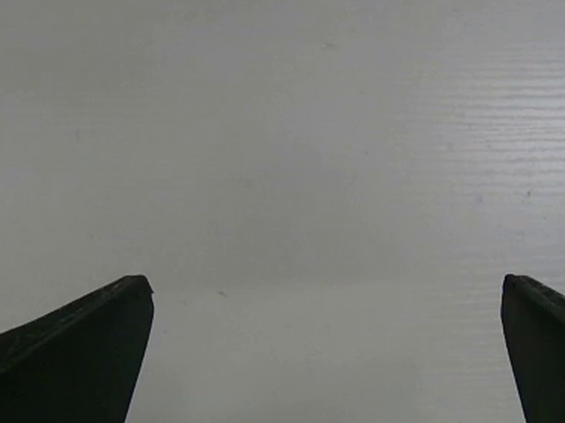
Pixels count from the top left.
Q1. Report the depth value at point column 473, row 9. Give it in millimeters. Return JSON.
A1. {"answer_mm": 271}

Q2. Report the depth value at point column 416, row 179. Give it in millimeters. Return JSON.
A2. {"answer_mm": 266}

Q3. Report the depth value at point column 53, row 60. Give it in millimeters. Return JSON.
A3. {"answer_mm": 308}

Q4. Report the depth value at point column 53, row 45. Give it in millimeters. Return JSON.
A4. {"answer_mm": 309}

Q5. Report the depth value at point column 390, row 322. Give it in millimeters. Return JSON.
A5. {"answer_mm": 260}

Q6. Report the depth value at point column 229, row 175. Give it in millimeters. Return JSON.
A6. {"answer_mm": 283}

